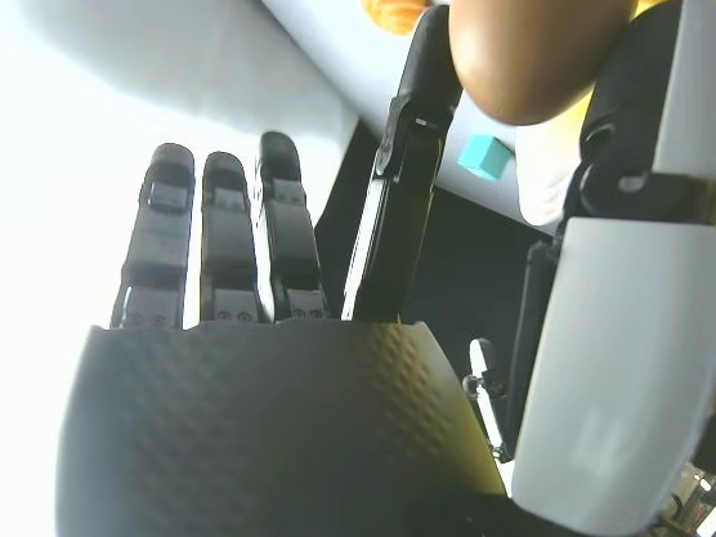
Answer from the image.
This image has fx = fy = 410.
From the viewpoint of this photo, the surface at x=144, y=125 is thirty-one centimetres away.
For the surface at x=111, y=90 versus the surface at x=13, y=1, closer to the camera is the surface at x=13, y=1.
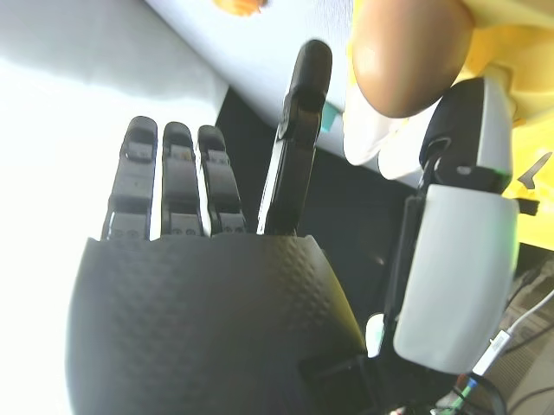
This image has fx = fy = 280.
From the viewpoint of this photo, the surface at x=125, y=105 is thirty-three centimetres away.
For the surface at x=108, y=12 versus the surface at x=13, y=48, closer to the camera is the surface at x=13, y=48.
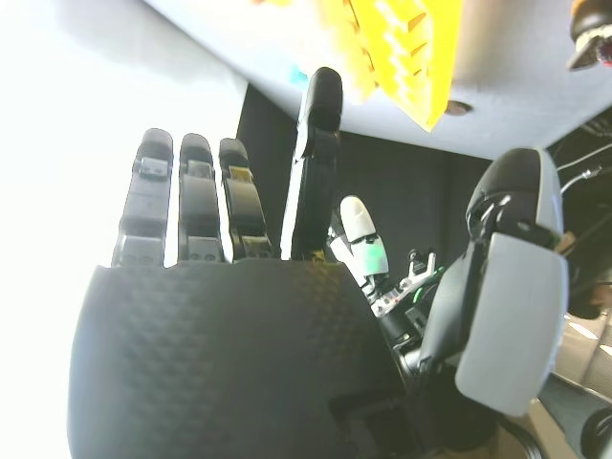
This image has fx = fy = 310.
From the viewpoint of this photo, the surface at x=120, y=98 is forty-five centimetres away.
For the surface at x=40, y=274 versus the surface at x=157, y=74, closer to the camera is the surface at x=40, y=274.
